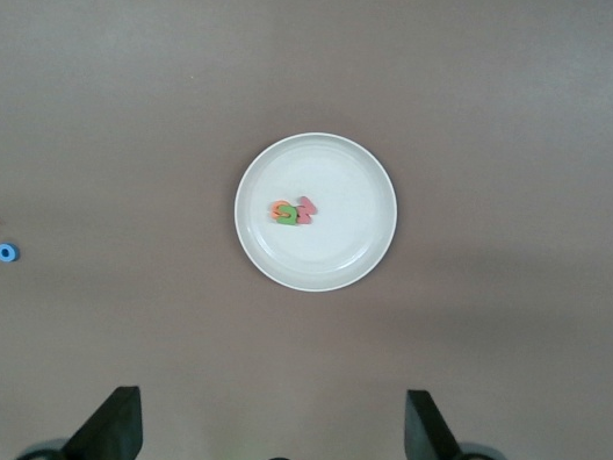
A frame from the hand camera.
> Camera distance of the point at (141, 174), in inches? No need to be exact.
22
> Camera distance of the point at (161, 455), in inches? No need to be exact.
26
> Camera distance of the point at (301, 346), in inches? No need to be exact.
24
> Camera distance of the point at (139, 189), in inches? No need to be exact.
23
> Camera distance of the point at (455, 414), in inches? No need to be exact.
25
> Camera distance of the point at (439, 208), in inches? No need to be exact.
22
